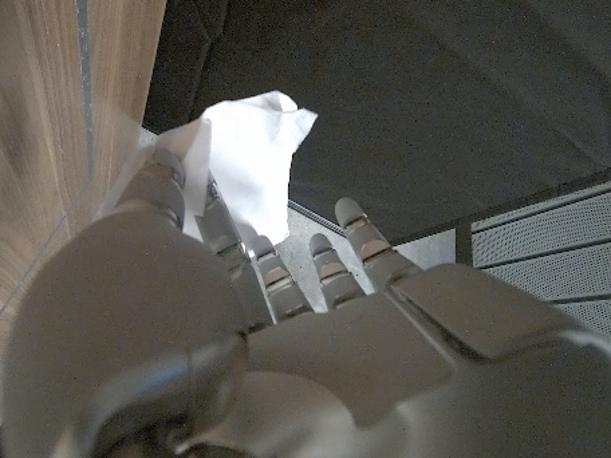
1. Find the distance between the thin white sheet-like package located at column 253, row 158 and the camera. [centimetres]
About 16.0 centimetres from the camera.
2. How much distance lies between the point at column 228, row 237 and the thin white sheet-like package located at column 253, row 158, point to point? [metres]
Around 0.051 metres.
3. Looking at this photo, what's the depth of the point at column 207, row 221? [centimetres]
Close to 12.7 centimetres.
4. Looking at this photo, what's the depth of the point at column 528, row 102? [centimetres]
It's roughly 57.5 centimetres from the lens.
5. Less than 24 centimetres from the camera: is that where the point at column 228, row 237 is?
Yes.
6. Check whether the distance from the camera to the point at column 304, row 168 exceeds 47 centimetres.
Yes.
